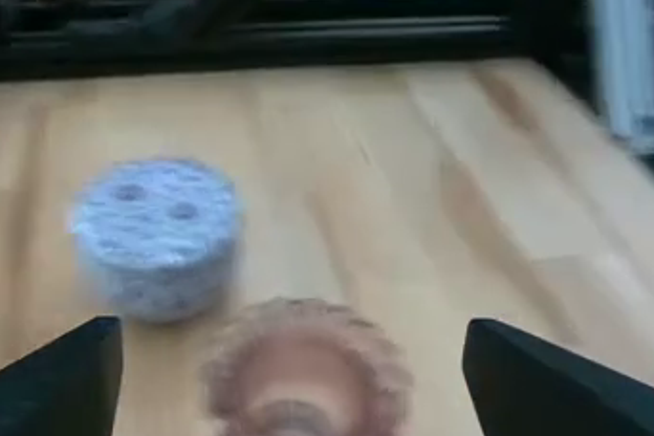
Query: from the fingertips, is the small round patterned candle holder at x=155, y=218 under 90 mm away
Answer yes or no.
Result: no
